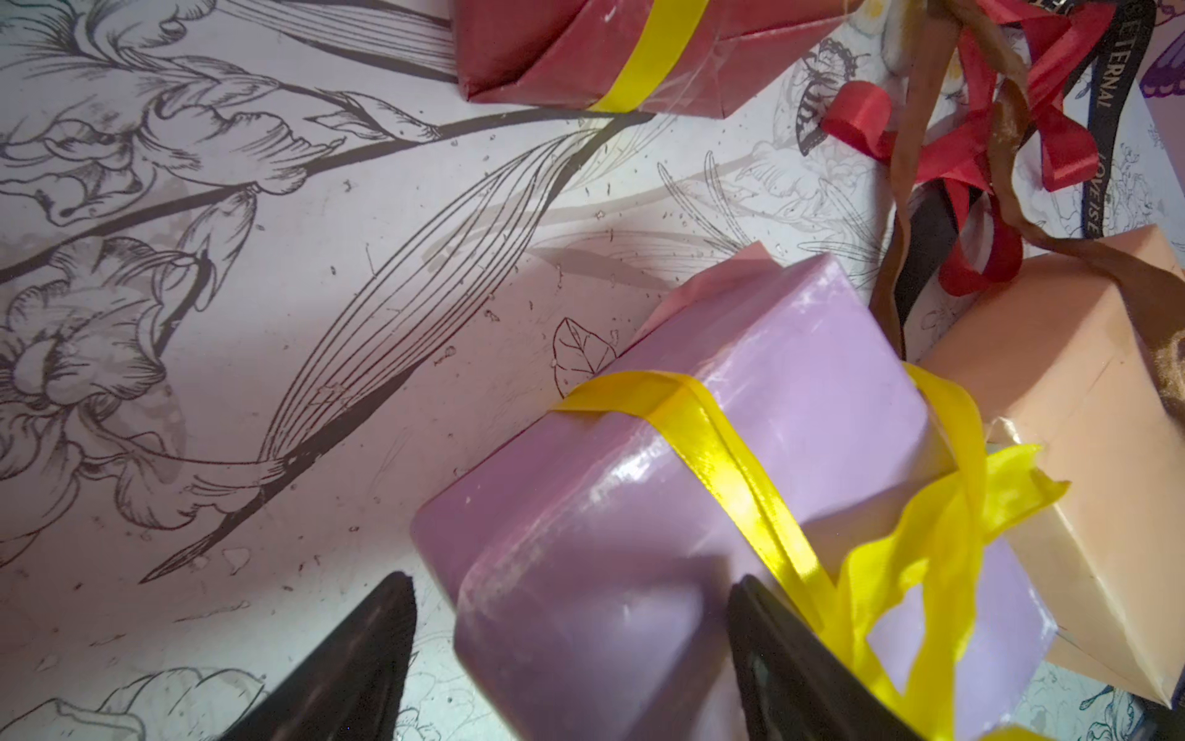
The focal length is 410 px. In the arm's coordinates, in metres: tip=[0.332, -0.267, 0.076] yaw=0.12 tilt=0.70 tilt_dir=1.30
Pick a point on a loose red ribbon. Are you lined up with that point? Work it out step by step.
Loose red ribbon: pixel (860, 122)
Spot straight below the gripper: (572, 597)
Error right in the image ≈ 0.174 m
Error up in the image ≈ 0.189 m
Image right, in the arm's axes = (cos(yaw), sin(yaw)) = (cos(0.12), sin(0.12)) = (0.993, 0.120)
Image up, in the arm's axes = (-sin(yaw), cos(yaw)) = (-0.120, 0.993)
Move = error right × image right + error up × image up = 0.174 × (0.993, 0.120) + 0.189 × (-0.120, 0.993) = (0.150, 0.209) m
New position = tip + move = (0.332, -0.267) + (0.150, 0.209) = (0.482, -0.058) m
Length of the move = √(0.150² + 0.209²) = 0.257 m
Lined up (within 0.02 m)? 0.257 ≥ 0.02, so no
